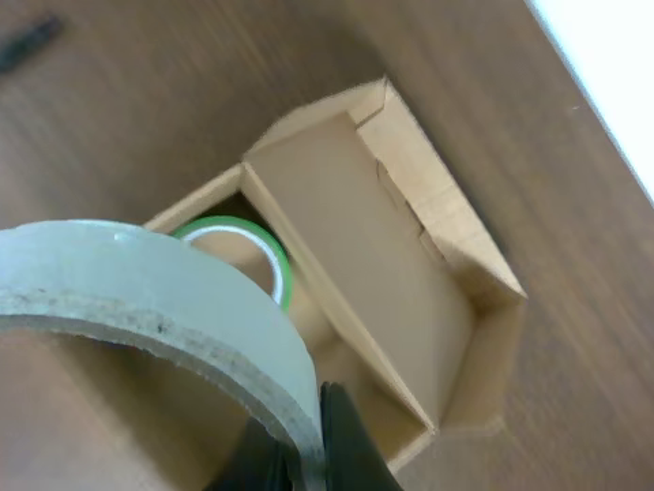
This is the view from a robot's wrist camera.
Compared with the pale tape roll at pixel (108, 295), is the container at pixel (405, 285) farther from the camera?
[1] No
[2] Yes
Answer: 2
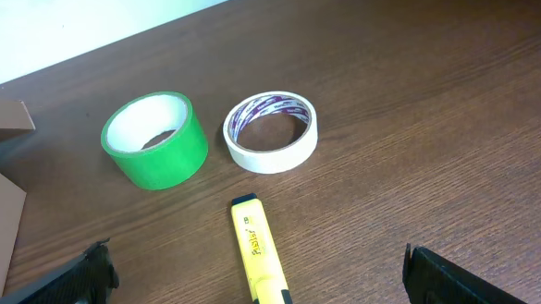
Compared with pixel (235, 153), is pixel (454, 246) farther from the camera?
[1] No
[2] Yes
Answer: 1
